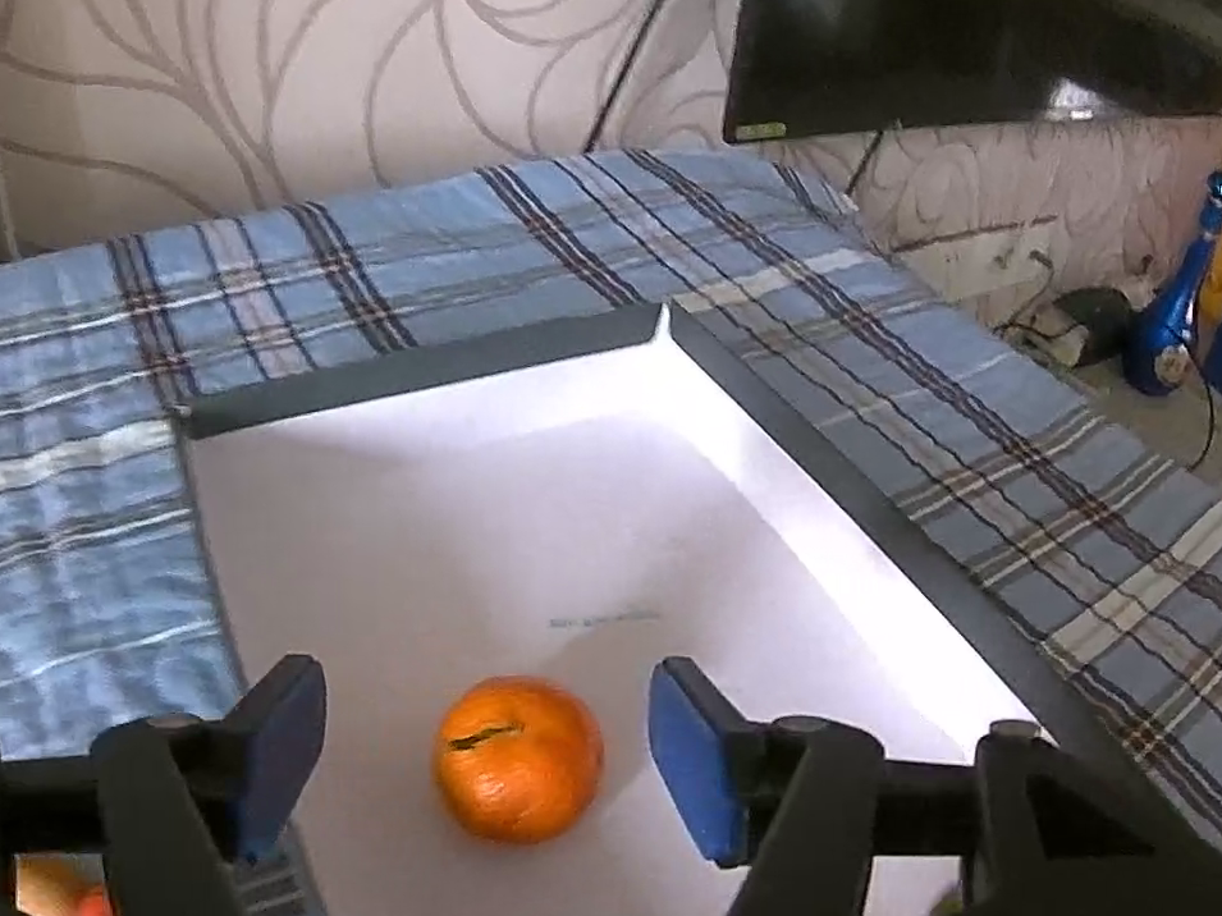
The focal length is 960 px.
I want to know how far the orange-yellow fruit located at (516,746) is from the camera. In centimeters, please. Around 19.7 centimeters.
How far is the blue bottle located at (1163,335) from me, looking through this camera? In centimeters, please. It's about 98.3 centimeters away.
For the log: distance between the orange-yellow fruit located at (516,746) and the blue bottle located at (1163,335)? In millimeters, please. Roughly 1172 millimeters in a straight line.
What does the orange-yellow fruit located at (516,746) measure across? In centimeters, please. Around 3.7 centimeters, I'd say.
